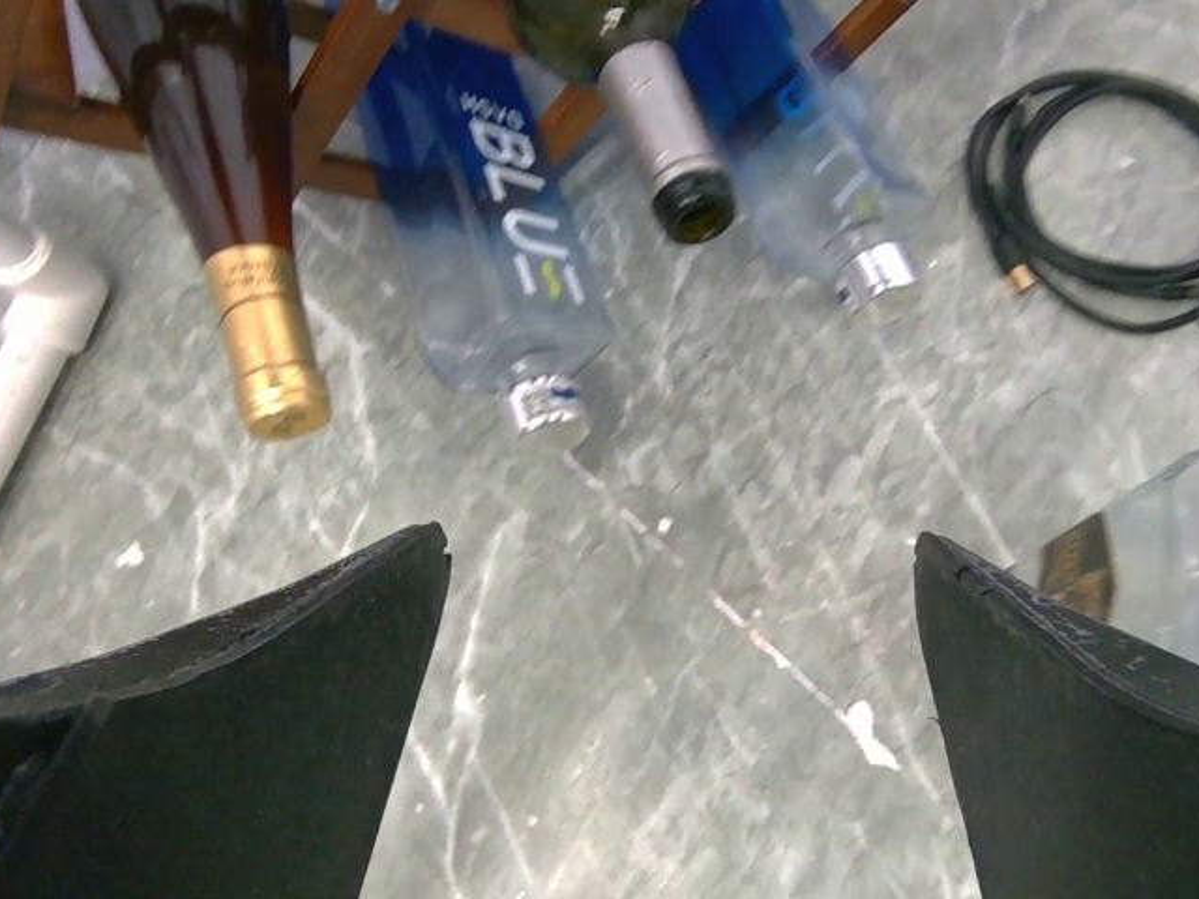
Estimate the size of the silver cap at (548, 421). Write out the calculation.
True size ≈ 3.2 cm
Edge pixels: (534, 376), (558, 449)
Size in pixels = √((558 − 534)² + (449 − 376)²) = 77 px
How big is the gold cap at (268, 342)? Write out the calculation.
True size ≈ 6.8 cm
Edge pixels: (244, 245), (292, 436)
Size in pixels = √((292 − 244)² + (436 − 245)²) = 197 px
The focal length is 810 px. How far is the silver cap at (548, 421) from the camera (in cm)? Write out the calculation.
Depth = focal length × true size ÷ size in pixels = 810 × 3.2 ÷ 77 = 33.7 cm
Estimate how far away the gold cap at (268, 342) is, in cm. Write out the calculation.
Depth = focal length × true size ÷ size in pixels = 810 × 6.8 ÷ 197 = 28.0 cm
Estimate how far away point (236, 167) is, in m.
0.28
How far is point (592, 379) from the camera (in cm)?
41.7
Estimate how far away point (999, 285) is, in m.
0.43
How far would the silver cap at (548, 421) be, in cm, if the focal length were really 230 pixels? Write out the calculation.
Depth = focal length × true size ÷ size in pixels = 230 × 3.2 ÷ 77 = 9.6 cm
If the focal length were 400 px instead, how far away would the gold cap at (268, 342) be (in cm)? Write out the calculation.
Depth = focal length × true size ÷ size in pixels = 400 × 6.8 ÷ 197 = 13.8 cm
